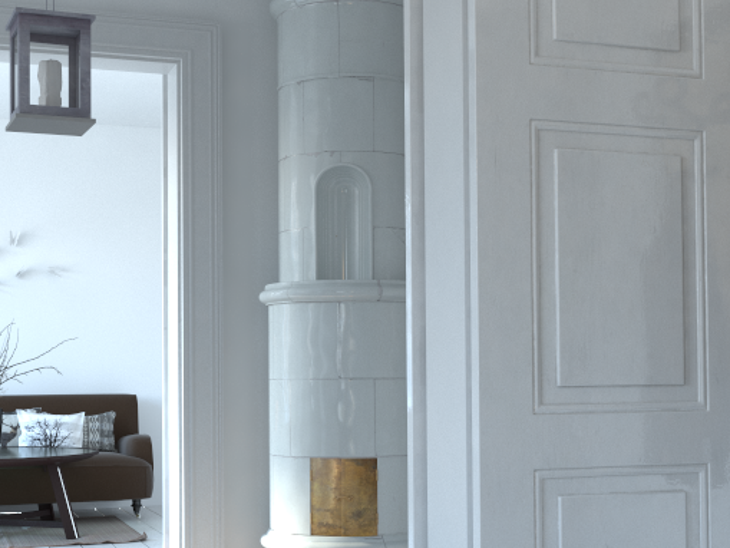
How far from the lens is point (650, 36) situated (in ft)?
8.98

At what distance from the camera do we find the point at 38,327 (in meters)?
9.16

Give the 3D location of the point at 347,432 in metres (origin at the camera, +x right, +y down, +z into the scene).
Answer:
(-0.07, 0.64, 5.07)

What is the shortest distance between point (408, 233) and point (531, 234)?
39cm

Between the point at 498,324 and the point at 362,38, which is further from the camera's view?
the point at 362,38

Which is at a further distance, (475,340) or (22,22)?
(22,22)

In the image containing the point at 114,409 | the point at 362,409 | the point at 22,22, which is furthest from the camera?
the point at 114,409

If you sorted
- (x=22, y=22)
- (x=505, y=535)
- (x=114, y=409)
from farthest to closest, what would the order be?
(x=114, y=409) > (x=22, y=22) > (x=505, y=535)

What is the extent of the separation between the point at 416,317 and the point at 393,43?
2.64m

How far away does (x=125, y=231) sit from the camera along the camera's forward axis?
9433 mm

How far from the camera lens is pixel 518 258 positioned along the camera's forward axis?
259 centimetres

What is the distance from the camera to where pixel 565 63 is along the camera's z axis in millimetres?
2665

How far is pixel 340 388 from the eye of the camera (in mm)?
5087

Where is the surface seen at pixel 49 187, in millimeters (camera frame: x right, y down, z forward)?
(-2282, -624, 9273)

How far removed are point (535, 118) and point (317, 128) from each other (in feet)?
8.85

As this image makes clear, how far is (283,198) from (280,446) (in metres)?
1.04

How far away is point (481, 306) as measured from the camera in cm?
256

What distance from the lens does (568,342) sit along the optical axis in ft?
8.58

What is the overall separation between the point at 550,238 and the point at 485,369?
0.31 meters

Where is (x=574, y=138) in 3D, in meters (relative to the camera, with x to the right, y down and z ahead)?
(0.44, -0.28, 2.66)

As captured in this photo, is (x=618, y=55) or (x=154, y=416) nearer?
(x=618, y=55)

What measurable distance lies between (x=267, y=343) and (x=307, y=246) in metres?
0.60

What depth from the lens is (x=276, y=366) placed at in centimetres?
528
